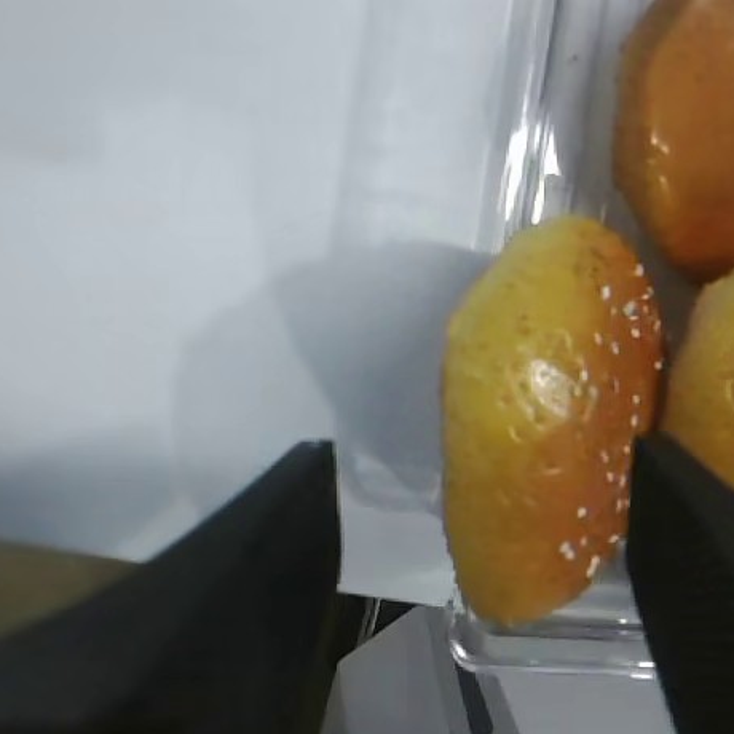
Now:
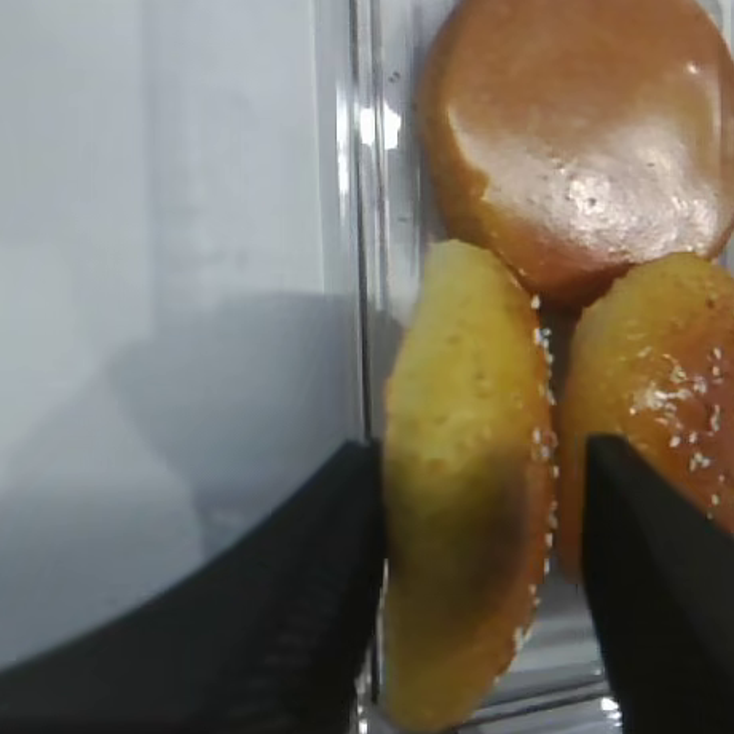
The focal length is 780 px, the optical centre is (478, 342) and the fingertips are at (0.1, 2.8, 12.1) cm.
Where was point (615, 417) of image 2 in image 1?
[727, 385]
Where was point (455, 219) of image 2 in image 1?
[627, 177]
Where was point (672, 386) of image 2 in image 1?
out of view
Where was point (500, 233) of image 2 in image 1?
[661, 202]
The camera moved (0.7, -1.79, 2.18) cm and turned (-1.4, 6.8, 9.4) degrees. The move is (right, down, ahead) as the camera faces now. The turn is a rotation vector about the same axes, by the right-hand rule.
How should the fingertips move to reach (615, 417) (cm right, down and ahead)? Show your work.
Same point in image 1: (727, 385)
Lens distortion: small
With the camera's turn undone = (727, 385) rotated by (1.4, -6.8, -9.4) degrees = (631, 332)
Shift in y = 332 − 417 = -85 px
Pixels from centre = 332 − 342 = -10 px
Depth = (focal length × move down − pixels from centre × move ahead) / shift = (780 × (-1.79) − (-10) × 2.18) / (-85) = (-1396.2 − (-21.8)) / (-85) = -1374.4 / (-85) = 16.2 cm
Right of the camera = (x − centre x) × depth / focal length = (615 − 478) × 16.2 / 780 = 2.8 cm
Down from the camera = (y − centre y) × depth / focal length = (417 − 342) × 16.2 / 780 = 1.6 cm
Offset = (right, down, depth) − fingertips = (2.8, 1.6, 16.2) − (0.1, 2.8, 12.1) = (2.7, -1.2, 4.1) cm
Between the fingers? no
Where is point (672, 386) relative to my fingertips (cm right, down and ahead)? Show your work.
Same point in image 1: out of view, so can't triangulate
Estimated depth ≈ 16.0 cm
Right of the camera = (x − centre x) × depth / focal length = (672 − 478) × 16.0 / 780 = 4.0 cm
Down from the camera = (y − centre y) × depth / focal length = (386 − 342) × 16.0 / 780 = 0.9 cm
Offset = (right, down, depth) − fingertips = (4.0, 0.9, 16.0) − (0.1, 2.8, 12.1) = (3.9, -1.9, 3.9) cm
Between the fingers? no
